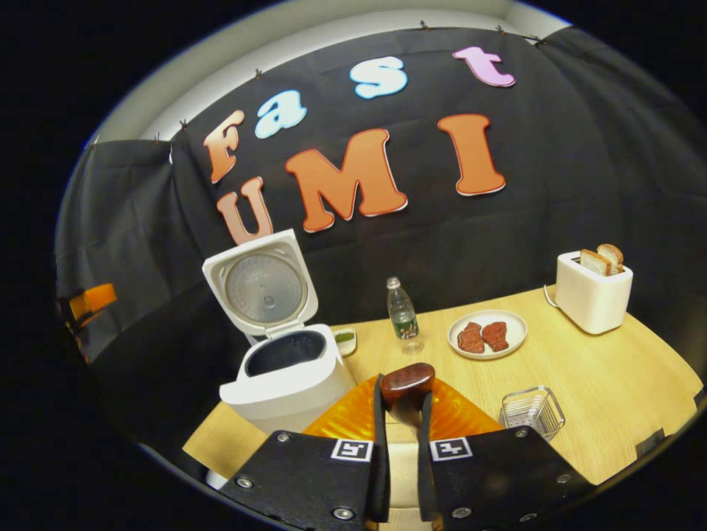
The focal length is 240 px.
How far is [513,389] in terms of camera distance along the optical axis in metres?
0.301

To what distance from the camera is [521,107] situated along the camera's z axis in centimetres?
44.5

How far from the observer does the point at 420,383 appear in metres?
0.103

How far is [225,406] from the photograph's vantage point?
0.494 metres

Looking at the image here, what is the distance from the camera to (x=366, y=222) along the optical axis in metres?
0.741

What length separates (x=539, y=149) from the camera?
0.481 metres

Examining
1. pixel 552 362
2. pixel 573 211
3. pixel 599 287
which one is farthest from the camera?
pixel 573 211

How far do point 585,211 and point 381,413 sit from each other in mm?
896

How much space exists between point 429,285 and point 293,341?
0.473 m

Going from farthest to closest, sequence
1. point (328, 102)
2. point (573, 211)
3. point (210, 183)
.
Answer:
point (210, 183) > point (328, 102) > point (573, 211)

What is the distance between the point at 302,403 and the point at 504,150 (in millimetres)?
855

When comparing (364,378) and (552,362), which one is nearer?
(552,362)

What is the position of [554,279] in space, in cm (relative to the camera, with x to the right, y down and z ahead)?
(68.4, 5.1, 59.8)

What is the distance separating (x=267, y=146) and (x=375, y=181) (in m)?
0.453

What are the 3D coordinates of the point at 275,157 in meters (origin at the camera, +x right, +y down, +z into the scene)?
(-0.300, -0.437, 0.745)

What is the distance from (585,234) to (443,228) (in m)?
0.534

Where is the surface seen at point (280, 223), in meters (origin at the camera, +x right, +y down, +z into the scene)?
(-0.269, -0.170, 0.826)

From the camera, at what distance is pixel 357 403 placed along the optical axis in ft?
0.334

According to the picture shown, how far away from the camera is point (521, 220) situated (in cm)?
58.6

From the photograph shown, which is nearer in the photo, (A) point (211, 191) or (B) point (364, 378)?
(B) point (364, 378)

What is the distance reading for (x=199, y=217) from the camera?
94.3cm

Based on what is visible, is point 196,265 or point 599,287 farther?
point 196,265

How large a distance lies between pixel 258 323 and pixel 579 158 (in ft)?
3.704
